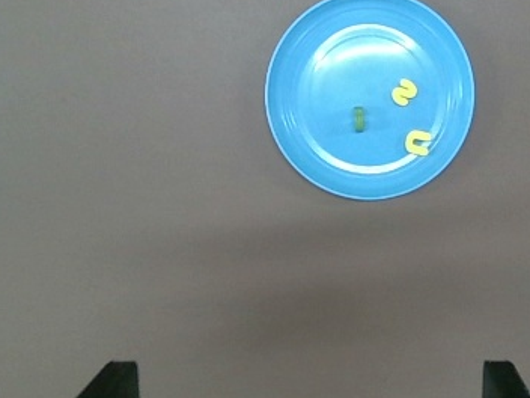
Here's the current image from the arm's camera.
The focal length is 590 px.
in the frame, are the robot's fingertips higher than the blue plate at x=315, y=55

No.

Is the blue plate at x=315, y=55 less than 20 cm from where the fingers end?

No.

